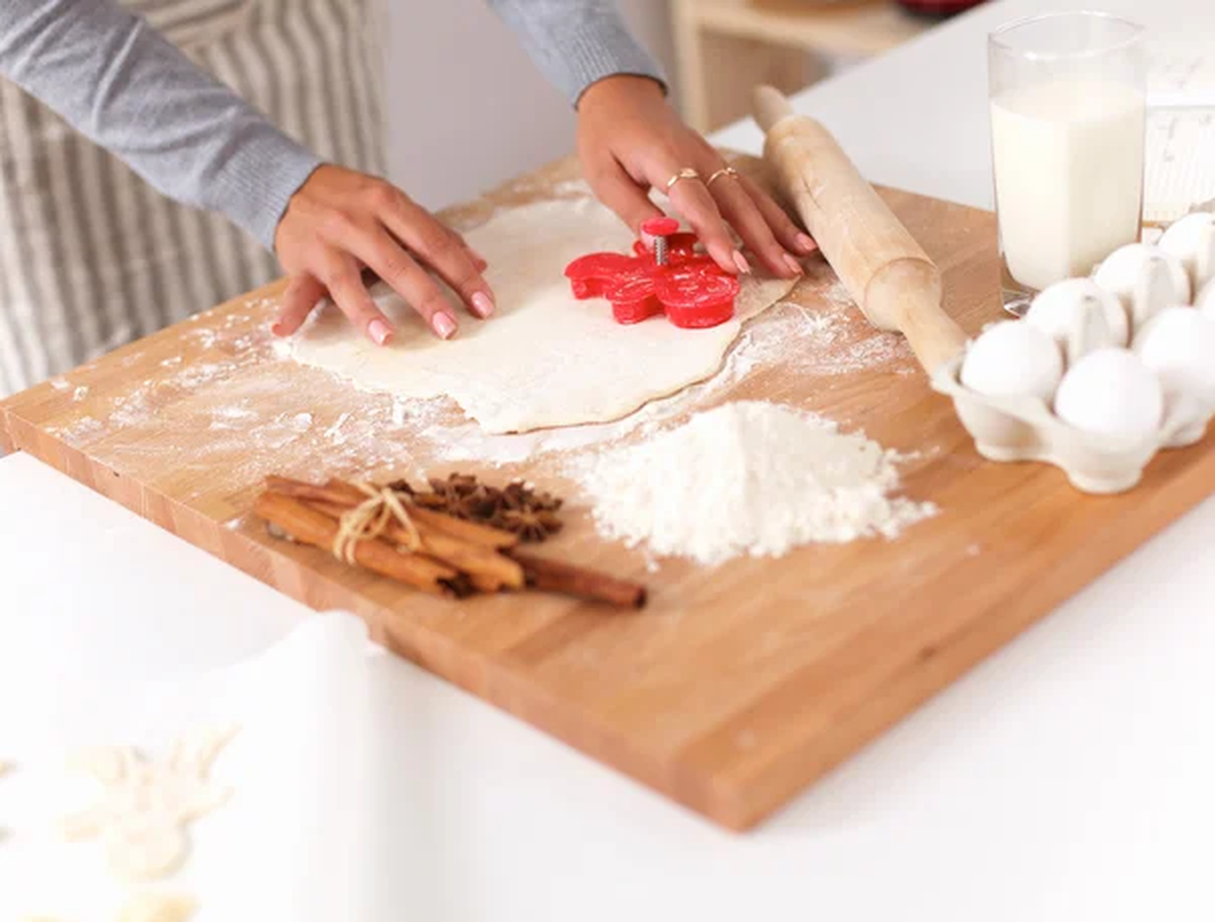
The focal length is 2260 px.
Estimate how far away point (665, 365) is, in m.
1.221
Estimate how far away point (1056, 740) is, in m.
0.958
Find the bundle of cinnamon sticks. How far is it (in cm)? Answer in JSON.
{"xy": [432, 546], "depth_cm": 104.6}
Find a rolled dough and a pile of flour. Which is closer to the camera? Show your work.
Rolled dough: pixel (535, 333), depth ≈ 128.5 cm
Pile of flour: pixel (748, 487), depth ≈ 105.0 cm
Comparison: 105.0 < 128.5
Closer to the camera: pile of flour
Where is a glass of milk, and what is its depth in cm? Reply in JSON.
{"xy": [1066, 144], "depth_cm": 114.9}
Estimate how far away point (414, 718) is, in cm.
101.7
